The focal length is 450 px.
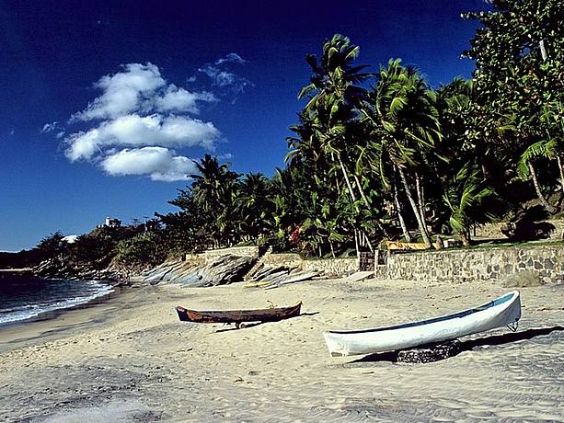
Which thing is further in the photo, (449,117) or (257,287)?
(257,287)

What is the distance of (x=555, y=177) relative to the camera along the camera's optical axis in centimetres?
2773

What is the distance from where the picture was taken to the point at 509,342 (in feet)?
23.5

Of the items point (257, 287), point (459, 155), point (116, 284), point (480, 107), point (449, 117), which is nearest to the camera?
point (480, 107)

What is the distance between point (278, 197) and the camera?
38899mm

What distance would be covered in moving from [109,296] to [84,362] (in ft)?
82.3

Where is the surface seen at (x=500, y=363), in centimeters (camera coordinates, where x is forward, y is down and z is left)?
(597, 206, -296)

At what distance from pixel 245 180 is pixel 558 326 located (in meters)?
43.4

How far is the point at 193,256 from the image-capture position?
2056 inches

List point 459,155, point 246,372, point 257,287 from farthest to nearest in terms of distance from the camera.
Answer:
point 257,287
point 459,155
point 246,372

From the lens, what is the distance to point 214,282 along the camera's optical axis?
1329 inches

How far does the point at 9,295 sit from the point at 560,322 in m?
45.3

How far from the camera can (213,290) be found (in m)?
29.8

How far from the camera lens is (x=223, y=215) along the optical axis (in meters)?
48.4

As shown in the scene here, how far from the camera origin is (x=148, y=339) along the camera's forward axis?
12672 millimetres

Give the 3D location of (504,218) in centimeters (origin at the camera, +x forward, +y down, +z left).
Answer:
(2813, 44, -1417)

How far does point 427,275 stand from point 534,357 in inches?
502

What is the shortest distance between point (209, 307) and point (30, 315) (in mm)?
11448

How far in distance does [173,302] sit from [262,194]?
22.4m

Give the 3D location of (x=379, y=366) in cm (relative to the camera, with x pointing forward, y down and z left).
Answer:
(679, 236, -149)

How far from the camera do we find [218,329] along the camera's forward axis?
42.0 feet

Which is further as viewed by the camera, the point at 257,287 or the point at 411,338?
the point at 257,287

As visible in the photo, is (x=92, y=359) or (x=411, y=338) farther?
(x=92, y=359)
